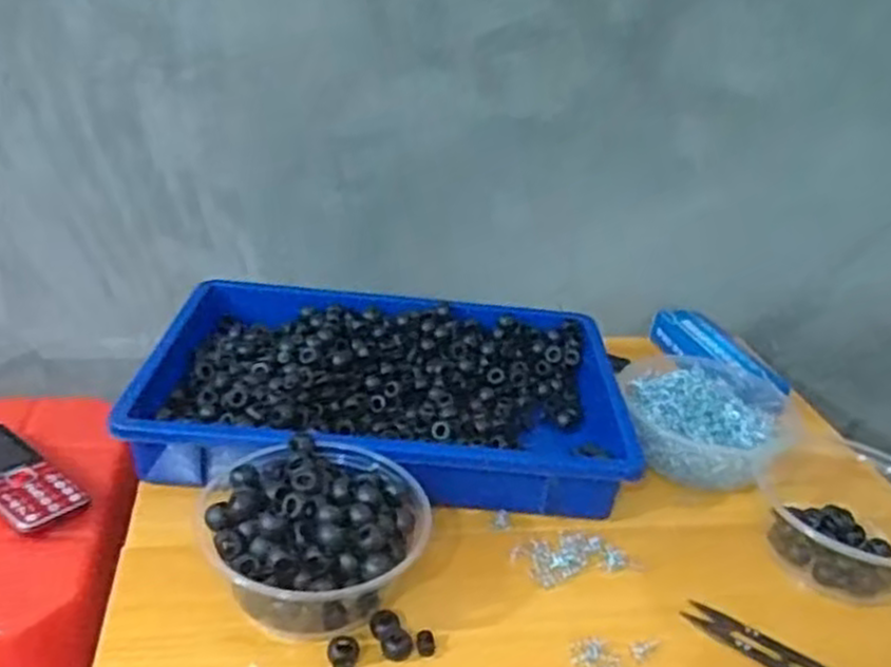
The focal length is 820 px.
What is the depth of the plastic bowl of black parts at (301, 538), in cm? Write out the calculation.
Endpoints: (199, 533), (431, 533)
Physical size ≈ 14.0 cm
Size in the image = 431 - 199 = 232 px
Distance = focal length × physical size / size in the image = 820 × 14.0 / 232 = 49.5 cm
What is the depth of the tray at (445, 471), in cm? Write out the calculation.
Endpoints: (109, 417), (644, 458)
Physical size ≈ 43.3 cm
Size in the image = √((644 - 109)² + (458 - 417)²) = 537 px
Distance = focal length × physical size / size in the image = 820 × 43.3 / 537 = 66.1 cm
